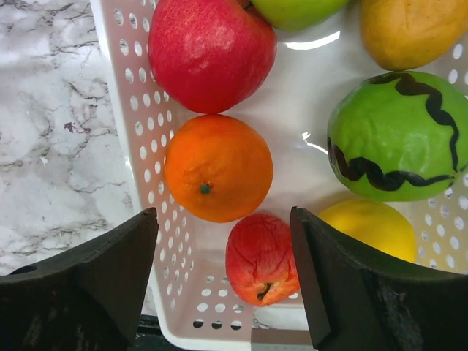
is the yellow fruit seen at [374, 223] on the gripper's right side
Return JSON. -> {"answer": true}
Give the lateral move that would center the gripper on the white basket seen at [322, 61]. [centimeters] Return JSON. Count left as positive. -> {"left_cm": -6.9}
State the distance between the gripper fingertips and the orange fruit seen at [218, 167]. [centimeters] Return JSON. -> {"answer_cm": 3.2}
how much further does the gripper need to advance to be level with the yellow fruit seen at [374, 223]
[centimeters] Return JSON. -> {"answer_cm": 2.0}
